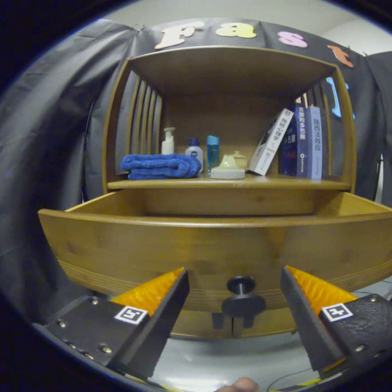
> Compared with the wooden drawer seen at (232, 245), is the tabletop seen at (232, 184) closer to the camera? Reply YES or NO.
NO
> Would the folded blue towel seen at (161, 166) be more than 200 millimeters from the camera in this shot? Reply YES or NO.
YES
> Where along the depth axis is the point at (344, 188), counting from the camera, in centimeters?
Its depth is about 29.0 centimeters.
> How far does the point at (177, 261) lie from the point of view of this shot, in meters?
Approximately 0.155 meters.
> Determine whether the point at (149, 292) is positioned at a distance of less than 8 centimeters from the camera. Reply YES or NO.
NO
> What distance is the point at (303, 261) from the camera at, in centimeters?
It's roughly 13.5 centimeters from the lens.
